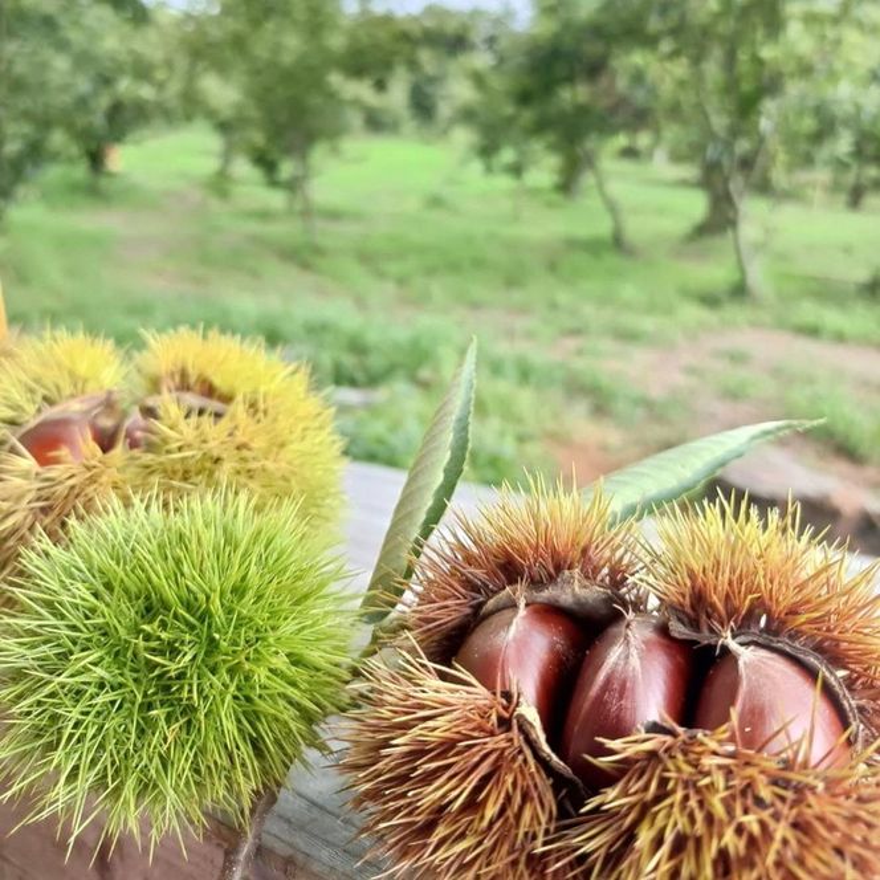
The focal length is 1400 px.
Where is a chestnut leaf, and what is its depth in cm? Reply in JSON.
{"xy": [424, 491], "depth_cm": 31.0}
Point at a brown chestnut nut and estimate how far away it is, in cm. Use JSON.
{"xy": [624, 692], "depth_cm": 24.9}
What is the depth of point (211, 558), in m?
0.29
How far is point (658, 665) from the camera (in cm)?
25.3
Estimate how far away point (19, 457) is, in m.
0.35
